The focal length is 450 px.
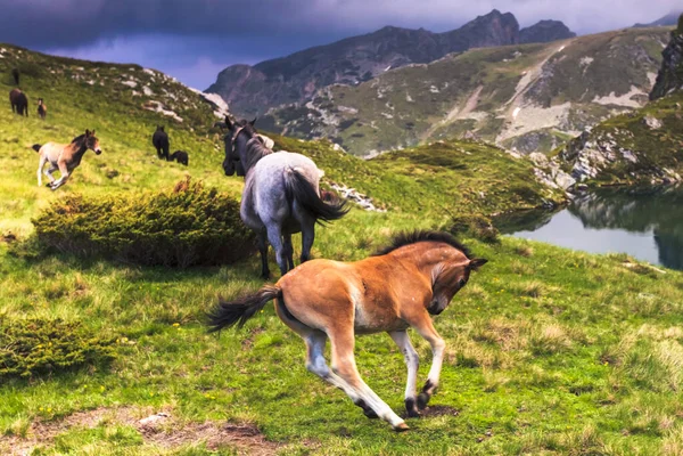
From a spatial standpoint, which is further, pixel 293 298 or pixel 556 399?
pixel 556 399

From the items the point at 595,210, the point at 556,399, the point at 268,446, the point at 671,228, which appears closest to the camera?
the point at 268,446

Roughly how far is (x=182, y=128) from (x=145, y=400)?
4380 cm

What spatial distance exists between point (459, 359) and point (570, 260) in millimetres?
13181

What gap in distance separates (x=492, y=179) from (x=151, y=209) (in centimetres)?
7445

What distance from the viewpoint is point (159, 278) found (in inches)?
490

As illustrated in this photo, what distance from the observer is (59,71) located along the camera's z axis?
51750mm

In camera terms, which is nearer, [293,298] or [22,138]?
[293,298]

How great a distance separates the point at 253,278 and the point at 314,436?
24.3 ft

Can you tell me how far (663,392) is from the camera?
298 inches

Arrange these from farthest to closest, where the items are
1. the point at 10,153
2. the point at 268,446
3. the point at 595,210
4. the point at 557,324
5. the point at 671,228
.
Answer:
the point at 595,210, the point at 671,228, the point at 10,153, the point at 557,324, the point at 268,446

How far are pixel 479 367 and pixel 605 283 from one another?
11019mm

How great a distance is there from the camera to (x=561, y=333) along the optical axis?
10305 millimetres

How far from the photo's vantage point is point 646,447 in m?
5.38

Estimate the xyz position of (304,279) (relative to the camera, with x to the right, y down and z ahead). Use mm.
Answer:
(-505, 707, 6168)

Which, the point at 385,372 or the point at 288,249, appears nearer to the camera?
the point at 385,372

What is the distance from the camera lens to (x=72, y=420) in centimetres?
657

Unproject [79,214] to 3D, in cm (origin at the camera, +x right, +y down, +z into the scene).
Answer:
(-767, -38, 1320)

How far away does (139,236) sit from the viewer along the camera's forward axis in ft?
41.2

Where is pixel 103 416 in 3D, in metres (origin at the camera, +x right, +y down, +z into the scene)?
(-3.45, 2.73, 6.54)

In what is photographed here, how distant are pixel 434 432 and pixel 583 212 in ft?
244

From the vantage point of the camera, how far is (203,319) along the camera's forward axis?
10.5 m

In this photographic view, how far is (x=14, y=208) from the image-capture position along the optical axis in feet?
55.6
